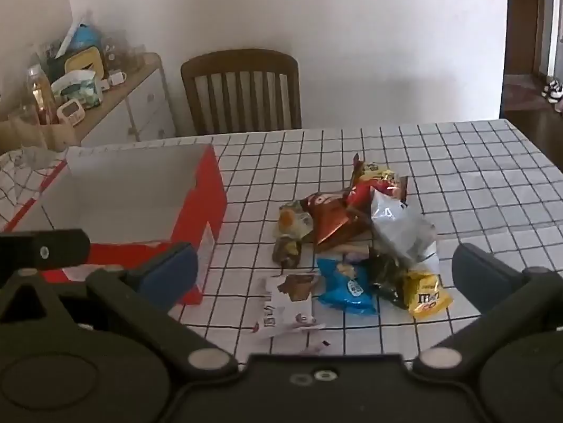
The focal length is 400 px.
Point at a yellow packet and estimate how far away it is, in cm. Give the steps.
Position in the image: (427, 298)
Opposite edges: (405, 301), (441, 284)
Size in pixels = √((441 - 405)² + (301 - 284)²) = 40 px
Real size ≈ 4.0 cm
Depth = focal length · real size / size in pixels = 400 · 4.0 / 40 = 40.0 cm
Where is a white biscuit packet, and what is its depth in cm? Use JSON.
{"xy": [286, 312], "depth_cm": 36.9}
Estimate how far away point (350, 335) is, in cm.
36.9
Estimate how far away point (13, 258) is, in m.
0.112
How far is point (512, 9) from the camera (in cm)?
264.3
